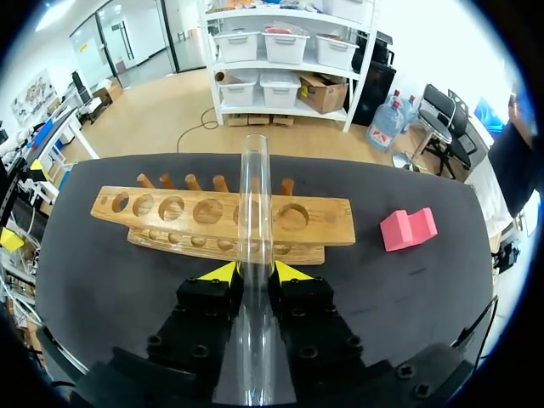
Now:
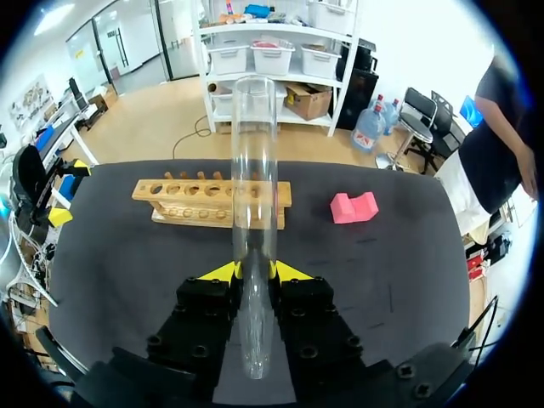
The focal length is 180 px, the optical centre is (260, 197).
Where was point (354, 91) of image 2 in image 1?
[370, 85]
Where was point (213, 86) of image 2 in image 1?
[221, 75]
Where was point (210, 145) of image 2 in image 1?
[217, 138]
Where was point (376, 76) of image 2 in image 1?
[394, 71]
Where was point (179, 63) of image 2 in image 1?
[186, 55]
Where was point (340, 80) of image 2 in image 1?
[357, 72]
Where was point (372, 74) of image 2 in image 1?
[389, 68]
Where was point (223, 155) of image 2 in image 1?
[231, 148]
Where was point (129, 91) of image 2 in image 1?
[134, 84]
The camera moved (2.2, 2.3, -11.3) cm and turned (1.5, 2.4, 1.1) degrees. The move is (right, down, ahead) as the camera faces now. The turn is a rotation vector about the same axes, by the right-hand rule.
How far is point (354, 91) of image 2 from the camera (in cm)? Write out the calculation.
In image 1: (370, 85)
Lens distortion: too large to triangulate
Estimated depth ≈ 127.9 cm
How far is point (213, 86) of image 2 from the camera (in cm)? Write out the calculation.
In image 1: (221, 75)
Lens distortion: too large to triangulate
Estimated depth ≈ 117.0 cm
